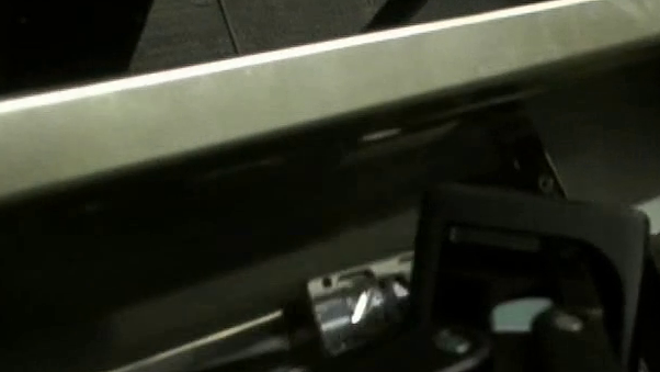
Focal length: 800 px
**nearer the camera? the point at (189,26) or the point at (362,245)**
The point at (362,245).

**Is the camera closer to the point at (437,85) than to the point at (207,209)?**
Yes.

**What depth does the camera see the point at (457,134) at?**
25.2 centimeters.

